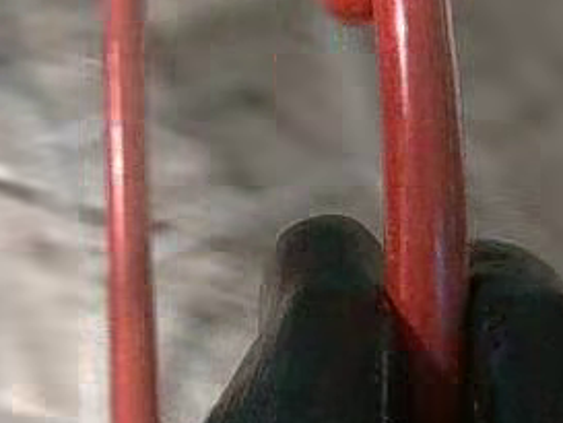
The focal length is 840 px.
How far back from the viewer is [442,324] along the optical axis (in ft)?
0.234

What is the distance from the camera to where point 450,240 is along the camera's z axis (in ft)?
0.241

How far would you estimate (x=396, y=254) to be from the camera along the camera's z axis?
74 mm

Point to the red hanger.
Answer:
(411,34)

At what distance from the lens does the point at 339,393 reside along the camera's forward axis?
0.062 metres

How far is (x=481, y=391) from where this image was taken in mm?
65

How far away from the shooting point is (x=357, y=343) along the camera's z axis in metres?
0.066

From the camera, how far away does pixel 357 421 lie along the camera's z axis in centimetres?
6.1

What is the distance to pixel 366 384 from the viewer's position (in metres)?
0.063
